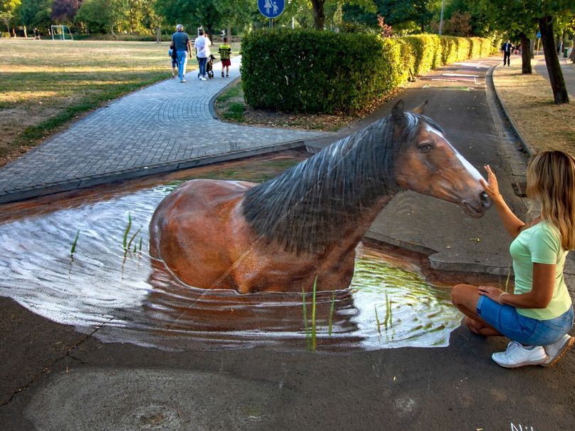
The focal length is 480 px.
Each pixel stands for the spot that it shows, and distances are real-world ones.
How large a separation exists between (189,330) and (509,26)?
15479mm

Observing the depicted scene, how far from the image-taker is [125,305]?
3.74 m

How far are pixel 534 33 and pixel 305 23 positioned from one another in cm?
4517

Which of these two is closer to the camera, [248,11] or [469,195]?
[469,195]

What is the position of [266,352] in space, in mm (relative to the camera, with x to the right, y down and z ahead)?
(-139, 907, 3194)

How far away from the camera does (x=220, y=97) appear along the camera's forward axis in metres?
16.0

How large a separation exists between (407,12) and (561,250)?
4492 centimetres

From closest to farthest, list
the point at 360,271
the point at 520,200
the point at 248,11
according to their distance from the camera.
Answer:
the point at 360,271 < the point at 520,200 < the point at 248,11

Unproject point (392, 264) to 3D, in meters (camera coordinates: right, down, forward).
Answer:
(1.00, 0.47, 4.53)

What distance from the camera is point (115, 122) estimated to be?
11.8m

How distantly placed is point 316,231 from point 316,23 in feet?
64.1

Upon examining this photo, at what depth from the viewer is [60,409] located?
8.77 feet

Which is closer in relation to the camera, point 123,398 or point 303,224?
point 123,398

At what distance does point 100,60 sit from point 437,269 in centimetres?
3339

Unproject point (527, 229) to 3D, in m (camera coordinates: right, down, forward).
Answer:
(1.50, 0.09, 2.93)

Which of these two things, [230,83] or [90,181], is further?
[230,83]

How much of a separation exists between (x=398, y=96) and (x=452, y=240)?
14374 mm

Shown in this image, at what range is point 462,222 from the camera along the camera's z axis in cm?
557

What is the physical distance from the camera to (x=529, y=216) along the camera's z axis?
582 cm

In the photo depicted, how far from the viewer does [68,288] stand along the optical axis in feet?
13.1

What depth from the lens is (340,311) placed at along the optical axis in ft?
11.9

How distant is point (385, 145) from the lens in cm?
301

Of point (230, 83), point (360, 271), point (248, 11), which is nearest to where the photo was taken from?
point (360, 271)
